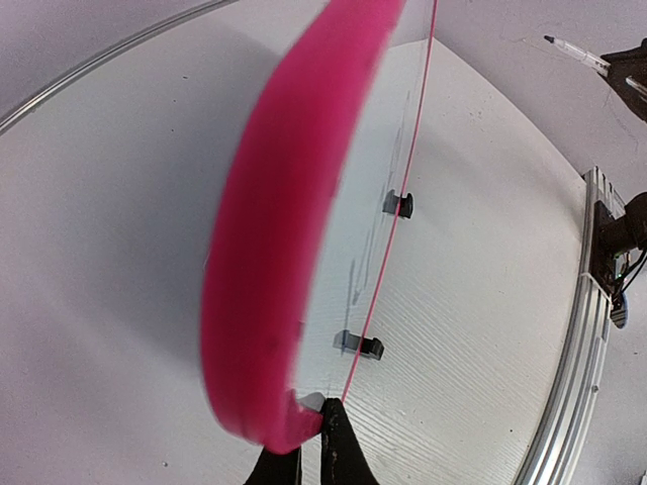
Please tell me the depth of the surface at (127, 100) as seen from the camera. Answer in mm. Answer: From where the picture was taken, the surface at (127, 100) is about 327 millimetres away.
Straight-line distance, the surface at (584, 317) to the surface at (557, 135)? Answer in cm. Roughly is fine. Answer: From the surface at (584, 317) to the surface at (557, 135) it is 40 centimetres.
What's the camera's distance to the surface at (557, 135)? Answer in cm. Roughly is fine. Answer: The estimated depth of the surface at (557, 135) from the camera is 58 centimetres.
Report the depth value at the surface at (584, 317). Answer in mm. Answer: Seen from the camera, the surface at (584, 317) lies at a depth of 397 millimetres.
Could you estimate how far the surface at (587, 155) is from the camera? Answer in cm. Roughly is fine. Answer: Measured from the camera, the surface at (587, 155) is 56 centimetres away.
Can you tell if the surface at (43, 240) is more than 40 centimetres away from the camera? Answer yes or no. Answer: no
